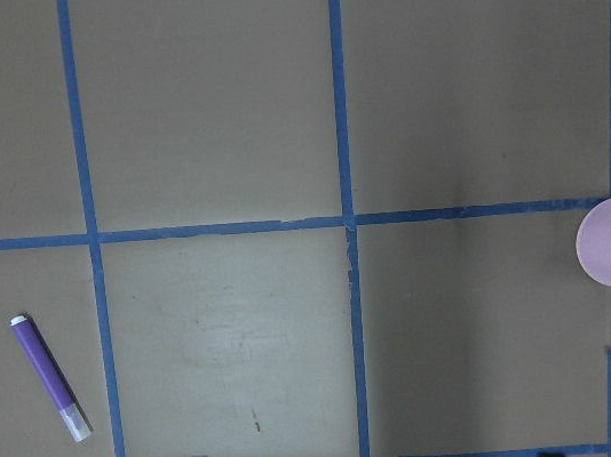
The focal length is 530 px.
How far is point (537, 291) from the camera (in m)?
0.497
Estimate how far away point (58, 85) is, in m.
0.480
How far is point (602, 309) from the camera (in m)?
0.497
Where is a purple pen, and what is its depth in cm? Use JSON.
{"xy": [25, 334], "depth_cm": 50.2}
